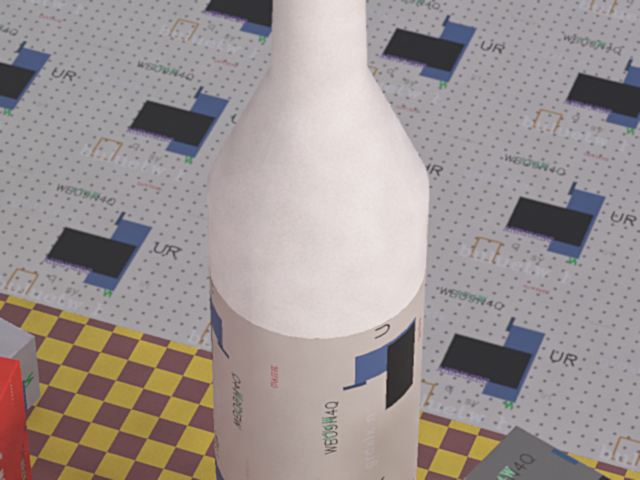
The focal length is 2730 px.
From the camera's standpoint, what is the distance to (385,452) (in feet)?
3.23

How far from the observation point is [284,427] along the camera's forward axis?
96.5 cm

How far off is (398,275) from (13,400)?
0.17 meters

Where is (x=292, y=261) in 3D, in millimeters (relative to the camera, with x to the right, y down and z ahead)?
(-9, 7, 906)

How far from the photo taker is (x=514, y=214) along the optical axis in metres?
2.55

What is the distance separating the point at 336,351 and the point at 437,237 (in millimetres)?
1594

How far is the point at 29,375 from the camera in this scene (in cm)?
109.7

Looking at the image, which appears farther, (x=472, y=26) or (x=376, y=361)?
(x=472, y=26)

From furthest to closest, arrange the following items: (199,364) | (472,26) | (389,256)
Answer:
(472,26) → (199,364) → (389,256)

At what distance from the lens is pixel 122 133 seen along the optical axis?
8.617 ft

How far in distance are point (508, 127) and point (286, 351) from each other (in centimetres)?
171.6

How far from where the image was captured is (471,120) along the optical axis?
2643 mm

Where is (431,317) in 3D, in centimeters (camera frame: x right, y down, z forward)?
(10.0, 7.0, 245.2)

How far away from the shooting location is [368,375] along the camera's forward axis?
950 mm

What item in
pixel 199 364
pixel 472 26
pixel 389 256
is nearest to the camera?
pixel 389 256

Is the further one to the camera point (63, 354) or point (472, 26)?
point (472, 26)

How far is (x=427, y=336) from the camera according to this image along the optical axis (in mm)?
2436

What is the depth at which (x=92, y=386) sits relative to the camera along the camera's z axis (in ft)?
3.67

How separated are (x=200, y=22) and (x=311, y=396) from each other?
1.82m

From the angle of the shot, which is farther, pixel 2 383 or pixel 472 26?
pixel 472 26

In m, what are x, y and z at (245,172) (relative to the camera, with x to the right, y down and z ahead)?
(-0.025, -0.022, 0.906)

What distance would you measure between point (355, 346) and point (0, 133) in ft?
5.66

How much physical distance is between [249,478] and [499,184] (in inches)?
63.05
